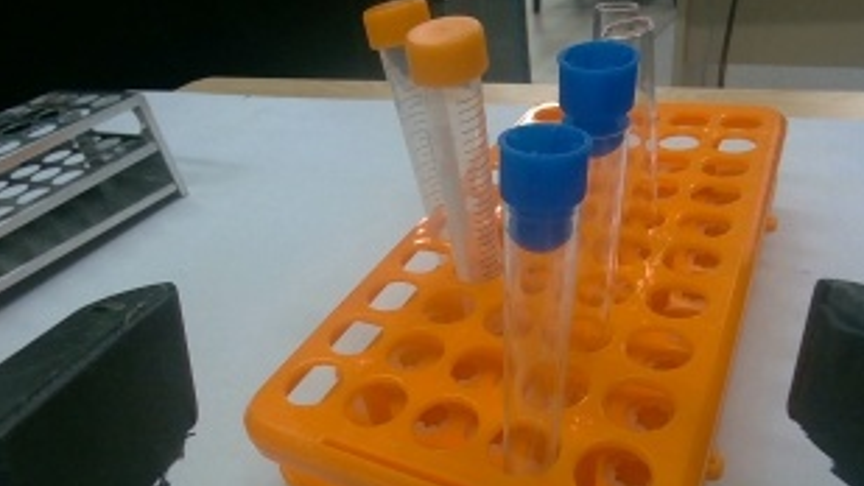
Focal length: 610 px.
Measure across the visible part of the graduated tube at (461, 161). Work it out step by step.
Physical span ≈ 8.2 cm
Edges: (441, 17), (479, 280)
Span in pixels = √((479 − 441)² + (280 − 17)²) = 266 px
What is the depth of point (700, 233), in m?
0.210
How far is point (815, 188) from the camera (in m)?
0.307
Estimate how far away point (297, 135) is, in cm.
48.7
